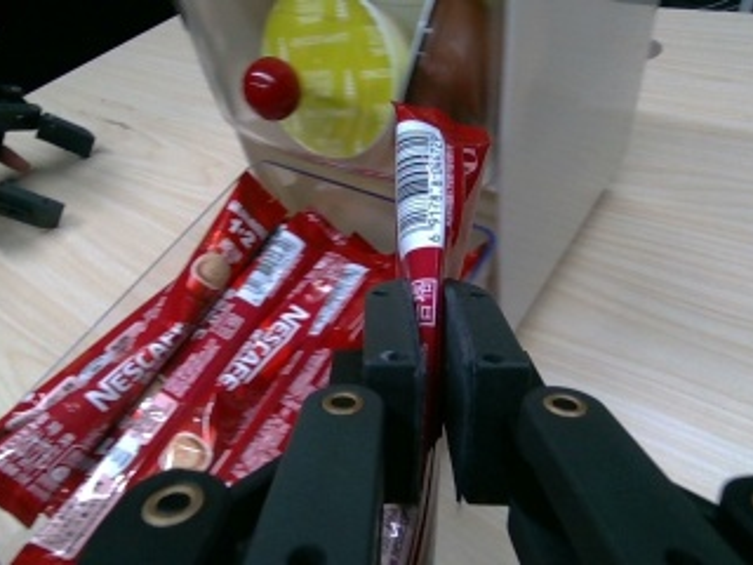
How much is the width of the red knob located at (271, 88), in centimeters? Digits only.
1.6
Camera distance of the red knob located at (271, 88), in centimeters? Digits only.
14.3
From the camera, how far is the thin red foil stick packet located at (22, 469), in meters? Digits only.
0.155
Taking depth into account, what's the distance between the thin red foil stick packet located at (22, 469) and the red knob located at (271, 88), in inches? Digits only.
5.4
